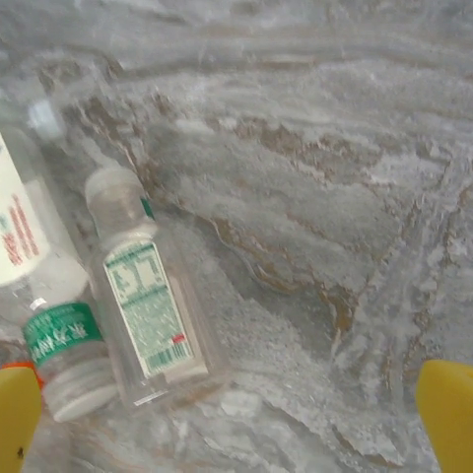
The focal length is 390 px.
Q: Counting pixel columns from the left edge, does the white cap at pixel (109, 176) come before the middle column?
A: yes
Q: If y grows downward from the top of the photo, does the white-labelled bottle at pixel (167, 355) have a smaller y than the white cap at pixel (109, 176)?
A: no
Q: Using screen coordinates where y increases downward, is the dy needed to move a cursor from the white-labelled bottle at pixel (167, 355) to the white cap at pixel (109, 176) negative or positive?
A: negative
